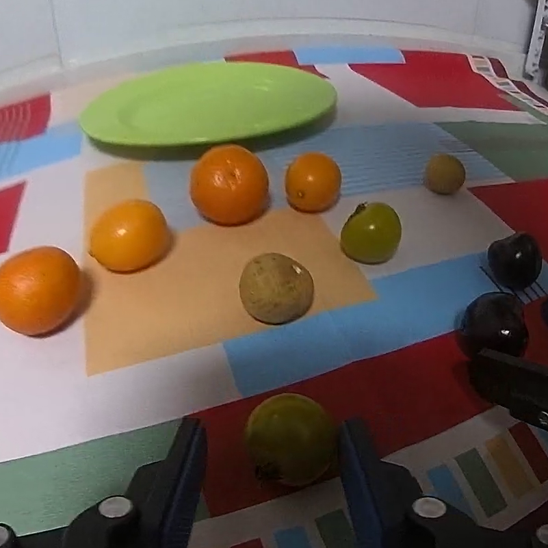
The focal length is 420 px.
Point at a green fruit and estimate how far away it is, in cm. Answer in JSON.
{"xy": [373, 229], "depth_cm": 17.9}
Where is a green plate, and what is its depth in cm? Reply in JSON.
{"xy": [206, 102], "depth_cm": 33.8}
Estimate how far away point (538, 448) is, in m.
0.129
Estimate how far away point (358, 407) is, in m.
0.144
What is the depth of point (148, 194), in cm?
23.9
